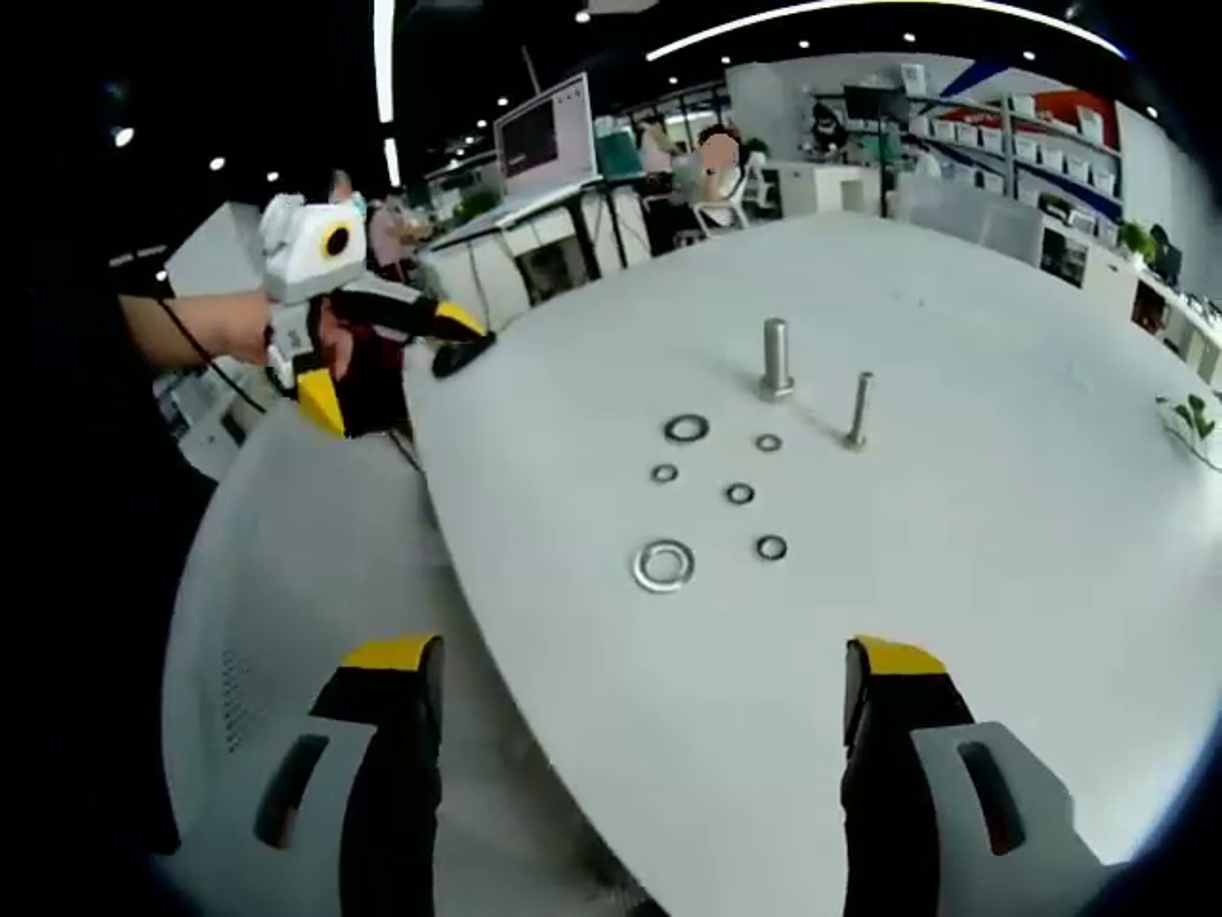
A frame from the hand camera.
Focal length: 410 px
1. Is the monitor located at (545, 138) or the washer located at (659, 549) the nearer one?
washer
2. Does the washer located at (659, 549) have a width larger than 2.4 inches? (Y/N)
N
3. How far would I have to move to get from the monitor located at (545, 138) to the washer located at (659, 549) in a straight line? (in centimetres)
88.1
